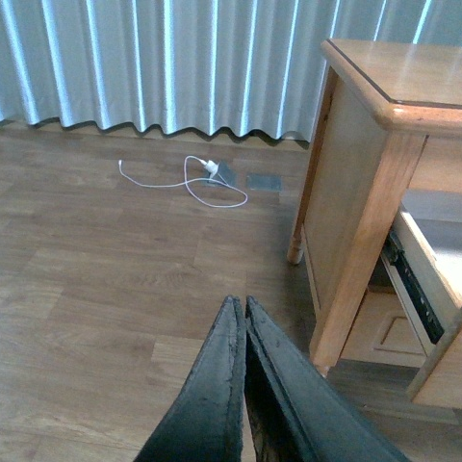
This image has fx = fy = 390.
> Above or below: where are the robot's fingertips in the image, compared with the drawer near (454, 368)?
Above
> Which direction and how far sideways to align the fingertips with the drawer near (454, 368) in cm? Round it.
21 right
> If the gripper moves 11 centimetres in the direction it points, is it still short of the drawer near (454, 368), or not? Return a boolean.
True
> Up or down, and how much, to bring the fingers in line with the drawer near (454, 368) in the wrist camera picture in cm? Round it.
20 down
